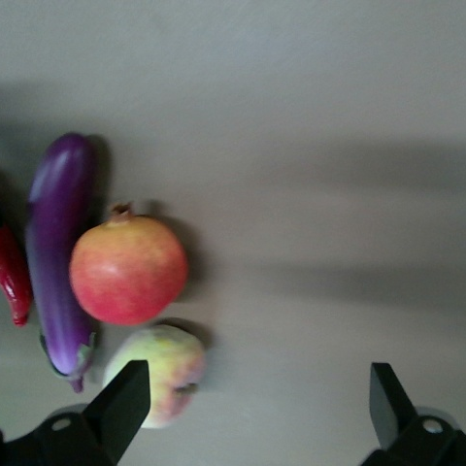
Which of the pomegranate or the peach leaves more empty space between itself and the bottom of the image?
The pomegranate.
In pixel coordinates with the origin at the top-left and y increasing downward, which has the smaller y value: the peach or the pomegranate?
The pomegranate.
